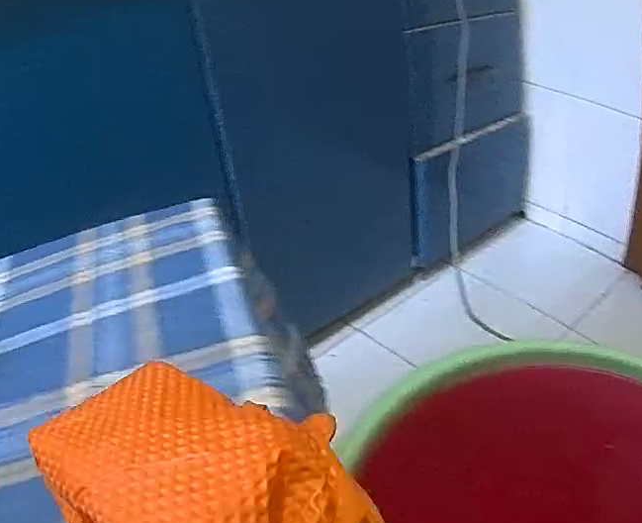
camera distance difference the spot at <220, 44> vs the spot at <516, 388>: 44.6 centimeters
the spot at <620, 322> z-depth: 110.8 centimeters
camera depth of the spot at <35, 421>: 25.9 centimeters
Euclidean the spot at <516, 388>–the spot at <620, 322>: 93.9 centimeters
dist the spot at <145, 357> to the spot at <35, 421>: 6.4 centimeters
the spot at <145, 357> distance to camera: 29.0 centimeters
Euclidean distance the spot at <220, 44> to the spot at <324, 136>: 24.0 centimeters
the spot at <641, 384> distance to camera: 29.1 centimeters
